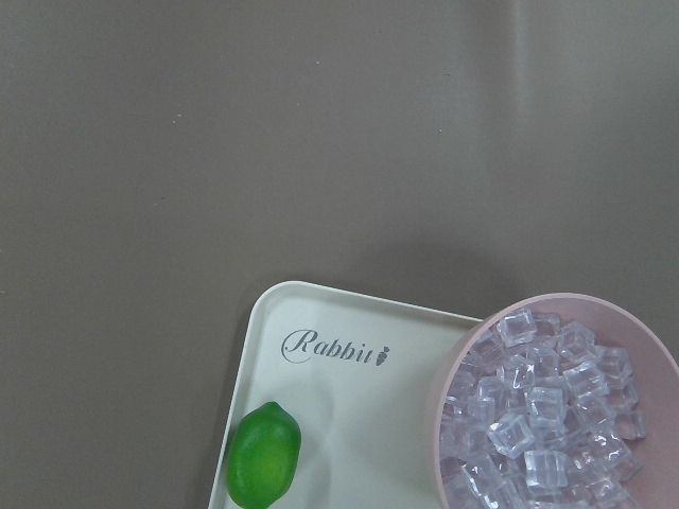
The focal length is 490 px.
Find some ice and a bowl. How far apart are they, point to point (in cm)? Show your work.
Ice: pixel (510, 434), depth ≈ 35.5 cm
Bowl: pixel (654, 487), depth ≈ 36.1 cm
Offset across the image ≈ 11.6 cm
Depth offset = 36.1 − 35.5 = 0.6 cm
Straight-line distance = √(offset across the image² + depth offset²) = √(11.6² + 0.6²) = 11.6 cm
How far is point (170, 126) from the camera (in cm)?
39.4
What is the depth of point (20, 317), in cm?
35.1
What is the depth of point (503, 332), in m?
0.364
